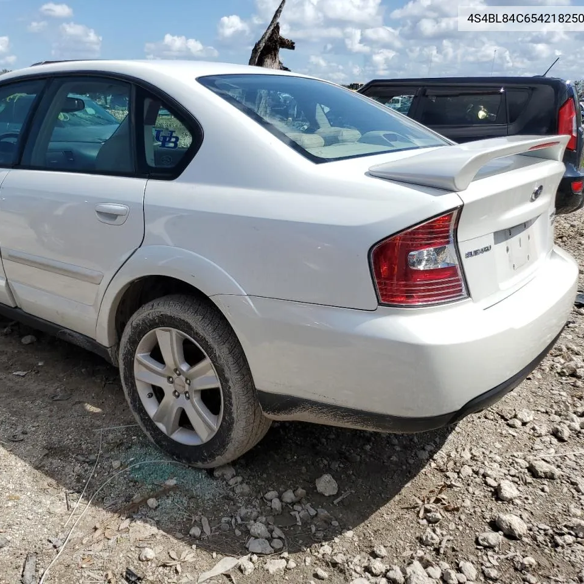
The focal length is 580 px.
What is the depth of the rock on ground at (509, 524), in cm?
216.8
